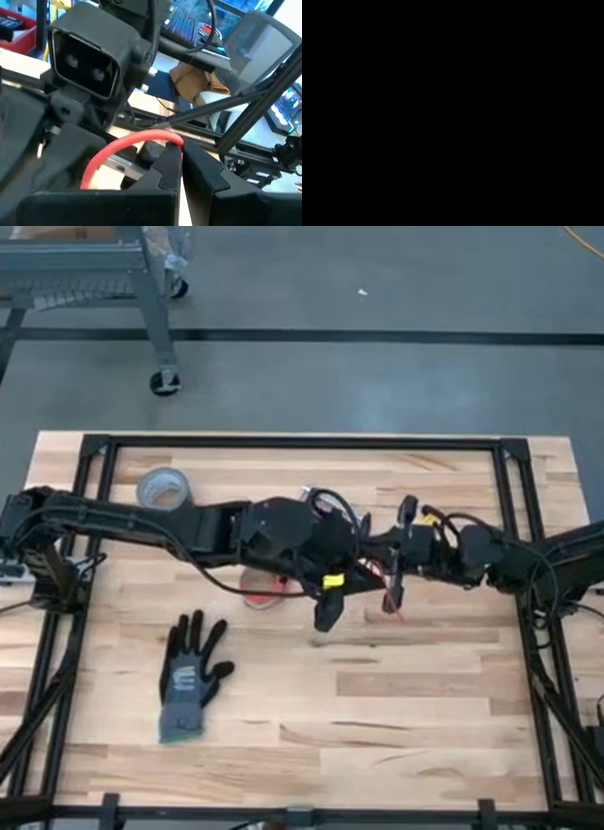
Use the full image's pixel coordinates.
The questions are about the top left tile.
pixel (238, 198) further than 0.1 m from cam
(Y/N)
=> N
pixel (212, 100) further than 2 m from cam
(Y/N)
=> N
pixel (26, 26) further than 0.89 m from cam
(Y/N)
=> Y
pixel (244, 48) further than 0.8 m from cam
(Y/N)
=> Y
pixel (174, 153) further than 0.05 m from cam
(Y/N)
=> Y
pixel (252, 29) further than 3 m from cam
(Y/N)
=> N
